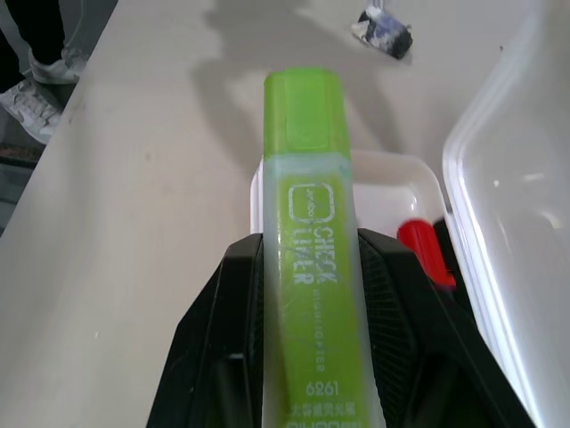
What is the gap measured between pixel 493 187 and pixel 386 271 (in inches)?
3.63

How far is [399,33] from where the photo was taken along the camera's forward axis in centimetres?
23.8

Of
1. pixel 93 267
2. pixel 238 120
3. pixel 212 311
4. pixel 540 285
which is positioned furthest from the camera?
pixel 238 120

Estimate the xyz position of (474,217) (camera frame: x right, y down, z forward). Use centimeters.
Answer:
(8.4, 0.1, 15.1)

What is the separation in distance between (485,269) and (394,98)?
0.13 meters

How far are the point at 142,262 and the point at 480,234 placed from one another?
145 millimetres

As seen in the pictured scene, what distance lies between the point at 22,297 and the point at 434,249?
0.559 ft

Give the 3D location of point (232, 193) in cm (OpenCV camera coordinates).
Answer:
(-2.4, -1.0, 17.4)

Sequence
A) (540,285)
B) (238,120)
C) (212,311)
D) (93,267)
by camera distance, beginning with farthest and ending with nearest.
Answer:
(238,120) → (93,267) → (540,285) → (212,311)

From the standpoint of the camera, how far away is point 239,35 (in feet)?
0.75

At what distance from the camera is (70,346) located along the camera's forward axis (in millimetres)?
131

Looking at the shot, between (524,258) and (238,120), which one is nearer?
(524,258)

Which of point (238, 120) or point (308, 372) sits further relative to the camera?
point (238, 120)

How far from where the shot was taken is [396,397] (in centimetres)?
6.3

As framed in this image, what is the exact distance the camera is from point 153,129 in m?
0.18

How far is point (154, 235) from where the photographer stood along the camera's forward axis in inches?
6.19

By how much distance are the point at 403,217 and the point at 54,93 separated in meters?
1.12

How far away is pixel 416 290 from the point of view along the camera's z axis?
6.7cm

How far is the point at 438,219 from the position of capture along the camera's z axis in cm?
16.7

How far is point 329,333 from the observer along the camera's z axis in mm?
76

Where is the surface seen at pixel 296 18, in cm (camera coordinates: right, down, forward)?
(1.2, -13.9, 24.8)

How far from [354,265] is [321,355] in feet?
0.07

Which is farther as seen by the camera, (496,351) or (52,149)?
(52,149)
